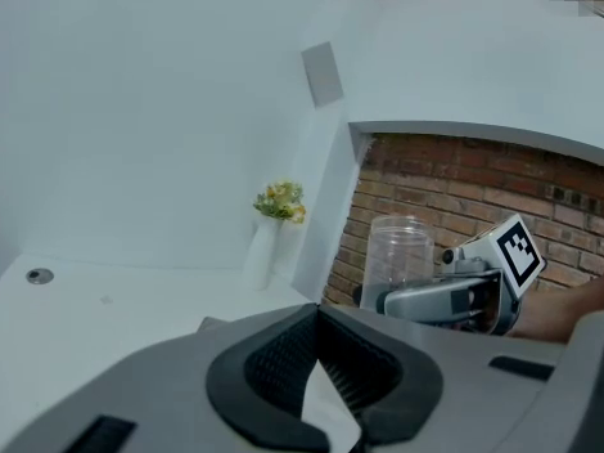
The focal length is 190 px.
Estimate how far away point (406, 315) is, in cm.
12.7
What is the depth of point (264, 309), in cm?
49.1
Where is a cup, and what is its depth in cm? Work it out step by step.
Pixel: (397, 252)
Edge pixels: (366, 260), (433, 268)
Apparent size = √((433 - 366)² + (268 - 260)²) = 67 px
True size ≈ 6.0 cm
Depth = focal length × true size / apparent size = 190 × 6.0 / 67 = 17.0 cm
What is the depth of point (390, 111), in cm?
59.5
